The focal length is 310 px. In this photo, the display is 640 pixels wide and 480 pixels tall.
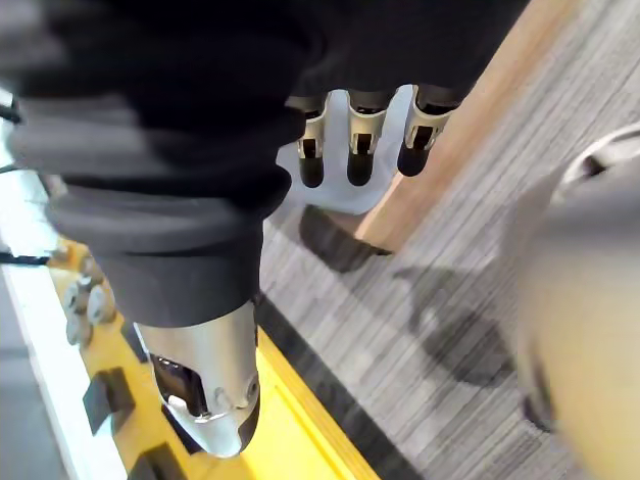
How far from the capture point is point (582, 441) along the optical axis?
0.157m

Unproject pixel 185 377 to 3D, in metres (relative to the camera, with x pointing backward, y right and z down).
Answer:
(-0.061, -0.027, 0.028)

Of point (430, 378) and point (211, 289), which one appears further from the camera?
point (430, 378)

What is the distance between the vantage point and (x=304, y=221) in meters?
0.757

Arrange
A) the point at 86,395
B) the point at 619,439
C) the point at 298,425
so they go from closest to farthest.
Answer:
the point at 619,439 < the point at 298,425 < the point at 86,395

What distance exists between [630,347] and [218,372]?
17.9cm

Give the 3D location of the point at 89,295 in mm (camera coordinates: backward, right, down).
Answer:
(-763, -580, 140)

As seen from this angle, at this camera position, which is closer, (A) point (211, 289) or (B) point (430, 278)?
(A) point (211, 289)

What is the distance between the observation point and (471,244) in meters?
0.568

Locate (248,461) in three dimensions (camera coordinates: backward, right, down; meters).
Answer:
(-0.467, -0.111, 0.344)

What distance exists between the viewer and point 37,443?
808 mm

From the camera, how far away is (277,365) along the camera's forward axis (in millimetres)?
522

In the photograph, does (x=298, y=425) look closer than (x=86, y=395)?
Yes

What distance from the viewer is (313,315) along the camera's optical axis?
28.09 inches

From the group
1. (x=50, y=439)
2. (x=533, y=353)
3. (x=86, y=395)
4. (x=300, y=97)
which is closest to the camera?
(x=300, y=97)

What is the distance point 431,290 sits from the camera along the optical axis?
1.938ft

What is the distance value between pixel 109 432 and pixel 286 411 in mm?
480

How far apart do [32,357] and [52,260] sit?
12.03 inches

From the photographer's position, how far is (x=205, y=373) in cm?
6.2

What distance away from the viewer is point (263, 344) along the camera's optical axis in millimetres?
576

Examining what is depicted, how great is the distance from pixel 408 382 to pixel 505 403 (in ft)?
0.520

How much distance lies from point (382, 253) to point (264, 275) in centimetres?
31.8

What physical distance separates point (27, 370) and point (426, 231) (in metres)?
1.207
